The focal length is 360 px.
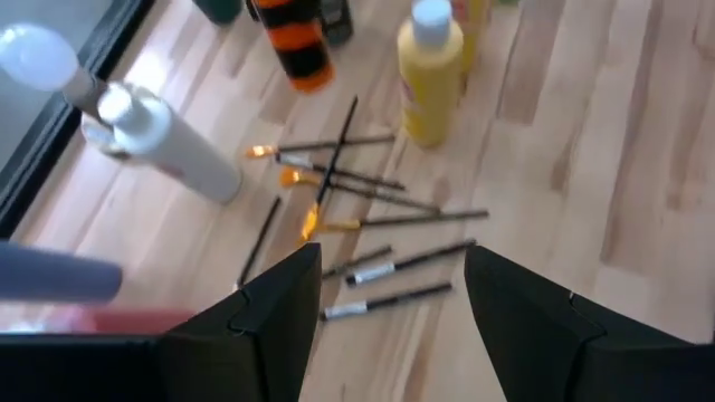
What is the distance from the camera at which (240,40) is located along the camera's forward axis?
478 millimetres

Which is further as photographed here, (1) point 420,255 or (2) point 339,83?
(2) point 339,83

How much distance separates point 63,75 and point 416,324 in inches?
16.33

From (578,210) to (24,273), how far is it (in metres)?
0.500

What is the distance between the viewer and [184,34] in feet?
1.631

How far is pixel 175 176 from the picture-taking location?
33.5cm

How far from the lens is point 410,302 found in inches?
13.68

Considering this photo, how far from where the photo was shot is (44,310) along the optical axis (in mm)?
401

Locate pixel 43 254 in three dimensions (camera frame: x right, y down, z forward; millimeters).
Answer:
(-286, 45, 323)

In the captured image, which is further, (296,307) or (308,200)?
(308,200)

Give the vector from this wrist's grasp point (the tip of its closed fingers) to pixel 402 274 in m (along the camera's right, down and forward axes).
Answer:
(0.032, 0.050, 0.247)

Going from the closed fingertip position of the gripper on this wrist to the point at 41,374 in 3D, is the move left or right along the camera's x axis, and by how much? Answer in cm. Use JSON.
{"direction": "left", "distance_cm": 4.2}

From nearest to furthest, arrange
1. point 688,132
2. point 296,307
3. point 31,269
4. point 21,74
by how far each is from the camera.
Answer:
point 296,307 < point 31,269 < point 21,74 < point 688,132

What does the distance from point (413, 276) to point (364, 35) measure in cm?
30.2

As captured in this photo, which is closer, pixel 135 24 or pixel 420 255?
pixel 420 255

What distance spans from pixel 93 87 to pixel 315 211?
0.274 meters

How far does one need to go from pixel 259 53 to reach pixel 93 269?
12.46 inches

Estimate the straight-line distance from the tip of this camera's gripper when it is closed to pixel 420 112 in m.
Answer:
0.247

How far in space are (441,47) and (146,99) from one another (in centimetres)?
23.4

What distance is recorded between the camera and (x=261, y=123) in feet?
1.425

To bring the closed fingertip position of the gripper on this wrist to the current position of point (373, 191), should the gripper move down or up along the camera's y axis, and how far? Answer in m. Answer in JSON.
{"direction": "up", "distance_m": 0.032}

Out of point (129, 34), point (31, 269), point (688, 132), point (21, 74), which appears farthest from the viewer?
point (129, 34)

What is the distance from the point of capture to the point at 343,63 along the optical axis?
443 millimetres

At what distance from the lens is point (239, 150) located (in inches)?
16.83

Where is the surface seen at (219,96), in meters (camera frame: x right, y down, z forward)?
(-0.178, -0.136, 0.456)

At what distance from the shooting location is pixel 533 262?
13.44 inches

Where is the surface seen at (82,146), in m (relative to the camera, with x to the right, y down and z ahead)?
(-0.360, -0.074, 0.464)
